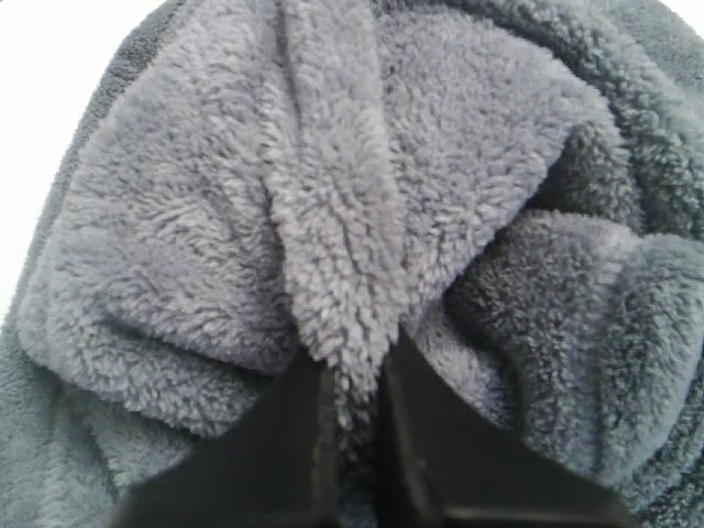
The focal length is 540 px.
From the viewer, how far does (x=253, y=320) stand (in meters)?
0.11

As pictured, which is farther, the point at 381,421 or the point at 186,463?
the point at 381,421

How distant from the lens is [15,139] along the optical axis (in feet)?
0.77

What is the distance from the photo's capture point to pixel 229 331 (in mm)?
110

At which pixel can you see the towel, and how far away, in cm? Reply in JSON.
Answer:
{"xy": [340, 275], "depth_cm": 10.2}

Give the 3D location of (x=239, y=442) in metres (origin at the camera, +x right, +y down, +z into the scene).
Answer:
(-0.015, 0.027, 0.072)

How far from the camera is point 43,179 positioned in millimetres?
227

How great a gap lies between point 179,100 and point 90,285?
0.143ft

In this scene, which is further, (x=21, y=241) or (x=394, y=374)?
(x=21, y=241)

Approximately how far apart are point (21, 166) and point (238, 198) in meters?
0.17

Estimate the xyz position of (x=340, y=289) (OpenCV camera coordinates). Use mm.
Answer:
(-2, 9, 100)

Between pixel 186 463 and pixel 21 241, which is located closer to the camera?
pixel 186 463

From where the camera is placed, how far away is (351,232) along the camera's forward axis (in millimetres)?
104

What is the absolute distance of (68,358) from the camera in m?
0.11

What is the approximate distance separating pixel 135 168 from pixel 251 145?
0.03 metres

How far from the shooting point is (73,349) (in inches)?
4.43

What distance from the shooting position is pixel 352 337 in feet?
0.32
